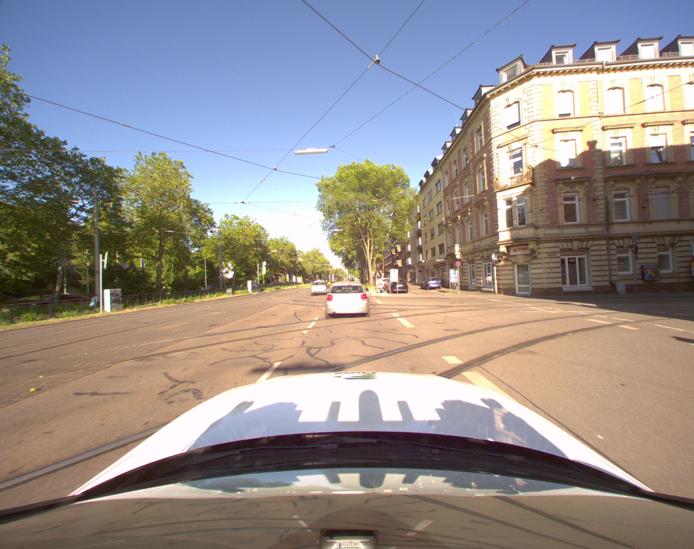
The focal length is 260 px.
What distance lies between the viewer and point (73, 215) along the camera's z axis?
2385 centimetres

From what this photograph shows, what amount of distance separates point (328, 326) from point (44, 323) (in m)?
13.0

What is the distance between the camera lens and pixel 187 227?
111 feet

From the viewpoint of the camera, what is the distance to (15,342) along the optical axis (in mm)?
7489

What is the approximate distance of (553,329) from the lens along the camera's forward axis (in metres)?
6.82

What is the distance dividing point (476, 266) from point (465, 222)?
194 inches

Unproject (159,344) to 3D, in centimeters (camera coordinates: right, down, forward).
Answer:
(-485, 178, 654)

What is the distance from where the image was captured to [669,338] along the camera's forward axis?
5816mm

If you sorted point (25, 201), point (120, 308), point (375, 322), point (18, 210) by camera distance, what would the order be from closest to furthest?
point (375, 322)
point (120, 308)
point (18, 210)
point (25, 201)

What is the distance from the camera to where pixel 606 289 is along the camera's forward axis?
57.9ft

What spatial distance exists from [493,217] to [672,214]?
10995 millimetres

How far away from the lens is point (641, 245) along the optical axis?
1773cm

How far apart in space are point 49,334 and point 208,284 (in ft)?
223

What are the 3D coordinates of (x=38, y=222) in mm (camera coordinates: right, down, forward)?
(-24827, -3922, 20582)

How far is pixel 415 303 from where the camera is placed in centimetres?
1466

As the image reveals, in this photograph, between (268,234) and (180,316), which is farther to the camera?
(268,234)

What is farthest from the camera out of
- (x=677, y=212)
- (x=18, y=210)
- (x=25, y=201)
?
(x=25, y=201)

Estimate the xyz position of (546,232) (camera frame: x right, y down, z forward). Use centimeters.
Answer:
(1344, -278, 1792)

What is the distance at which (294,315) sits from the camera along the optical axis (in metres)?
11.2

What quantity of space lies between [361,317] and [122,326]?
901 centimetres

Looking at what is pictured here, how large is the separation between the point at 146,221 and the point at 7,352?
3284cm

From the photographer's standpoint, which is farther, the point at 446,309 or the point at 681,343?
the point at 446,309

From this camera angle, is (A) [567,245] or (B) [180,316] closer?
(B) [180,316]
